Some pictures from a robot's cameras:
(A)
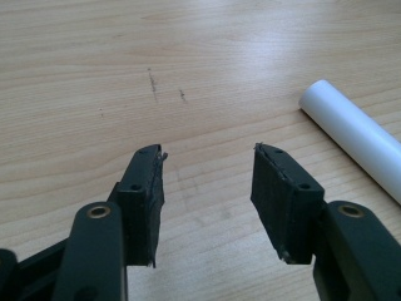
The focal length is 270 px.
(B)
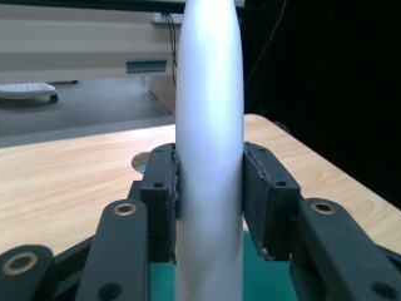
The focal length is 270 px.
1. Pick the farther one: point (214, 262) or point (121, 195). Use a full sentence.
Between point (121, 195) and point (214, 262), the one that lies farther from the camera is point (121, 195).
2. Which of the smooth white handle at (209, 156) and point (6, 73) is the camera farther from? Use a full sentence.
Comparing the smooth white handle at (209, 156) with point (6, 73), the object at greater depth is point (6, 73).
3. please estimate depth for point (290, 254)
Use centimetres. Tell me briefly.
The photo places point (290, 254) at a depth of 8.0 cm.
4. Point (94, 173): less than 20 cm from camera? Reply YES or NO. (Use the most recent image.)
NO
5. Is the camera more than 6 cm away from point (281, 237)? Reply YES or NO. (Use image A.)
YES
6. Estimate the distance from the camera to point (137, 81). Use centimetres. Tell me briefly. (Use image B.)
From the lens, point (137, 81) is about 219.2 cm away.
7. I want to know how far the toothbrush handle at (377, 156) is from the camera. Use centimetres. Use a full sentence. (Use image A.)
The toothbrush handle at (377, 156) is at a depth of 17.5 cm.
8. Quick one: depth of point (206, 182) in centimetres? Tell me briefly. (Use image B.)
The camera is separated from point (206, 182) by 9.1 cm.
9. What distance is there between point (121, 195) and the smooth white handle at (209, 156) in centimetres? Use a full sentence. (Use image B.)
The real-world distance between point (121, 195) and the smooth white handle at (209, 156) is approximately 21.9 cm.
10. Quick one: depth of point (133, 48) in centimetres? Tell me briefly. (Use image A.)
Point (133, 48) lies at roughly 24.9 cm from the camera.
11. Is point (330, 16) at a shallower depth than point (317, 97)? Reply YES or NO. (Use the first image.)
NO
